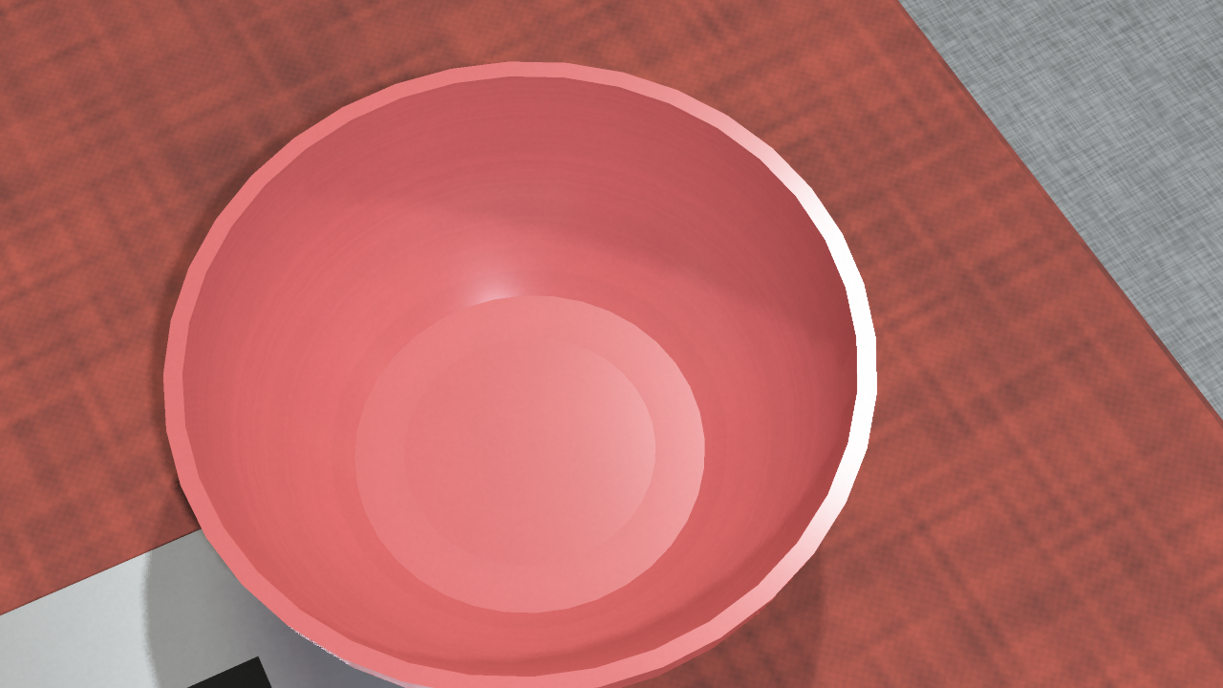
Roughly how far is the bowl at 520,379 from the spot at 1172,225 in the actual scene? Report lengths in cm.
83.6 cm
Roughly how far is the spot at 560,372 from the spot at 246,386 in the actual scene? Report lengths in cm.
5.5 cm
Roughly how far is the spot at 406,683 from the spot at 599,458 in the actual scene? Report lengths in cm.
6.7 cm
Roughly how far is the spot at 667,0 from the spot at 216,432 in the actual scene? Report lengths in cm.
13.2 cm
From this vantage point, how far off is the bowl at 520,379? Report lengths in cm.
39.9 cm
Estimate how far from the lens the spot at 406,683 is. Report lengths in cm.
33.9 cm
